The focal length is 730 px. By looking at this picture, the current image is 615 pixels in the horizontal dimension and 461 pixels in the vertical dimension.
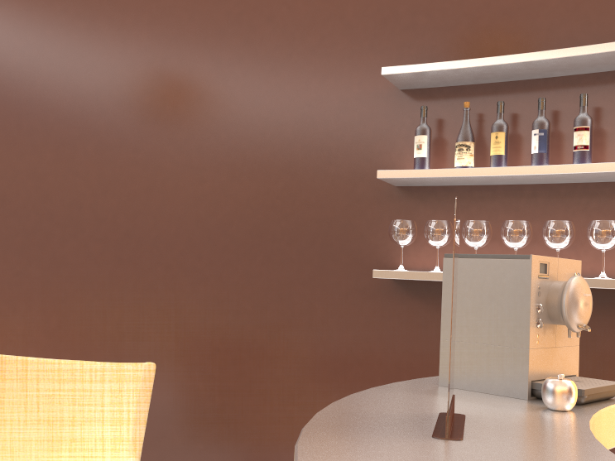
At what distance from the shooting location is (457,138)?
3.09m

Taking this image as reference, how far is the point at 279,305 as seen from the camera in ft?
11.5

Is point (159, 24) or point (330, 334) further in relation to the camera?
point (159, 24)

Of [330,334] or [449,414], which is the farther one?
[330,334]

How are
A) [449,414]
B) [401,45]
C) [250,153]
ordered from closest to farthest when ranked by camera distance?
[449,414]
[401,45]
[250,153]

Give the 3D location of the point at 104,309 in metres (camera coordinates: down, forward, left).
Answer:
(0.40, 3.73, 1.03)

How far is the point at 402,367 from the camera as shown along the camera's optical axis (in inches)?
128

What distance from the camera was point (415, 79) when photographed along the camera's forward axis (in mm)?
3179

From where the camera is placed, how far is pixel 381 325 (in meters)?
3.31

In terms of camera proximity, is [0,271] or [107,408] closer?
[107,408]

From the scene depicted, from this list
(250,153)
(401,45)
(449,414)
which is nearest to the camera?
(449,414)

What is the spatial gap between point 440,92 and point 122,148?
5.38ft

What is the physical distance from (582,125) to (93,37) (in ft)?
8.16

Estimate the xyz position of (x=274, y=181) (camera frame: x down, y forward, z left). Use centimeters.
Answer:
(-24, 356, 16)

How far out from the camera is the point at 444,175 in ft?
9.80

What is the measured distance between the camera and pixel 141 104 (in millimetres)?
3775

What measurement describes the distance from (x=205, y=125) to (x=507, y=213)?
1.55 m

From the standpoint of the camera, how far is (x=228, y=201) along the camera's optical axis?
3619 millimetres

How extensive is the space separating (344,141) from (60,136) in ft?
5.00

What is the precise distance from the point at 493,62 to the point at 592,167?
580 millimetres

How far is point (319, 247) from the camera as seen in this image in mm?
3454

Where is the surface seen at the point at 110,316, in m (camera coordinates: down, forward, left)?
(0.44, 3.72, 1.00)

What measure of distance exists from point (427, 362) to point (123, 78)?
210 centimetres
